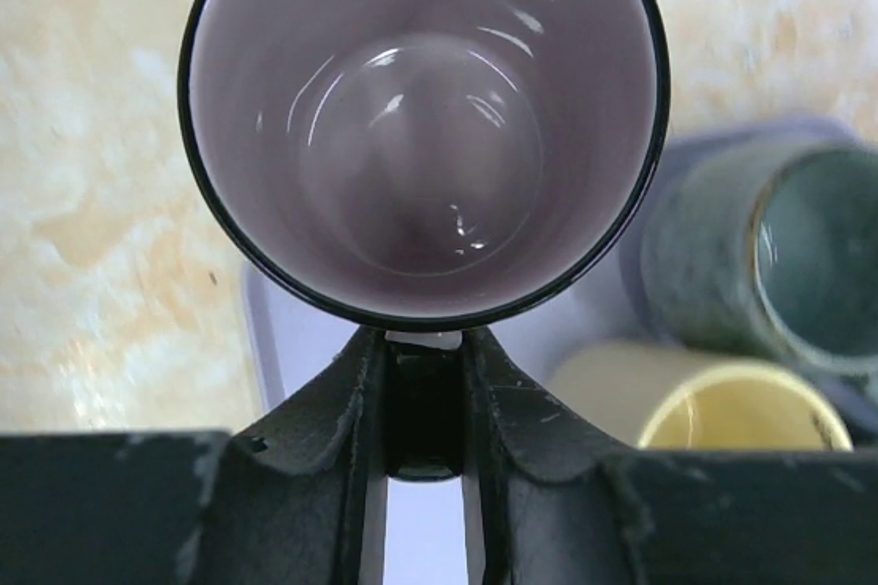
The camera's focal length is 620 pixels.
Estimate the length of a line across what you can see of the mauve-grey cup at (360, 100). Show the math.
Actual span ≈ 7.8 cm
Edge pixels: (181, 100), (668, 100)
Span in the image = 668 - 181 = 487 px
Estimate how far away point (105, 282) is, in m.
0.264
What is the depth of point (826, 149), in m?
0.212
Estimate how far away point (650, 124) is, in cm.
10.0
